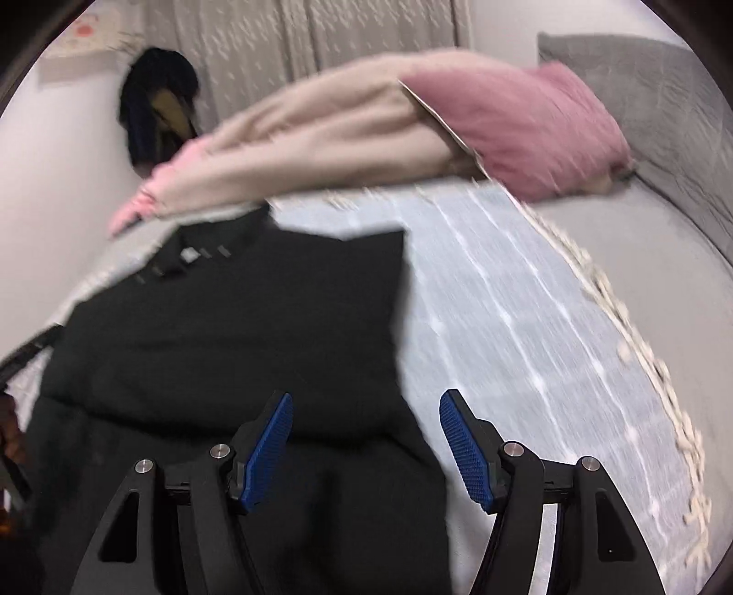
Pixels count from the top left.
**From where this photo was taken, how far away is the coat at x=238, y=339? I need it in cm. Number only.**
21.7

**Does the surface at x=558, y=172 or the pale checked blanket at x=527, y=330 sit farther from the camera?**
surface at x=558, y=172

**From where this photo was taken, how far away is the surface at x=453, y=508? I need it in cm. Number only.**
13.9

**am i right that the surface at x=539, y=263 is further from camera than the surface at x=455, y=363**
Yes.

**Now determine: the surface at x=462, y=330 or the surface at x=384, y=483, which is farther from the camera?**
surface at x=462, y=330

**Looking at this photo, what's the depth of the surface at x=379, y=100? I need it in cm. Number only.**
45.5

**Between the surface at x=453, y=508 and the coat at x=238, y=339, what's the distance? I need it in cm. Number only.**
20.4

